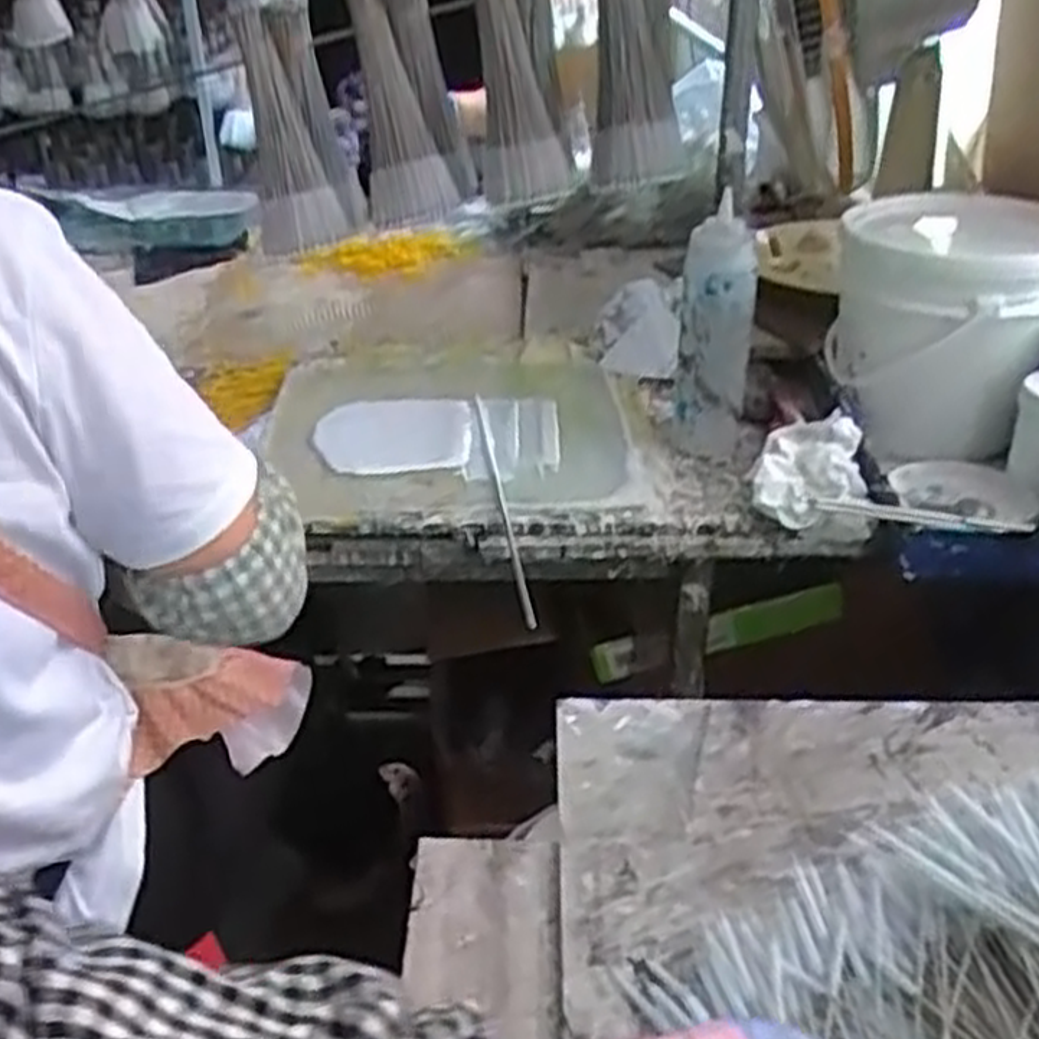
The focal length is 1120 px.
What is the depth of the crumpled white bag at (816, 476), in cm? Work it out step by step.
Edges: (836, 410), (836, 541)
Actual size ≈ 10.8 cm
Apparent size = 541 - 410 = 131 px
Depth = focal length * actual size / apparent size = 1120 * 10.8 / 131 = 92.3 cm
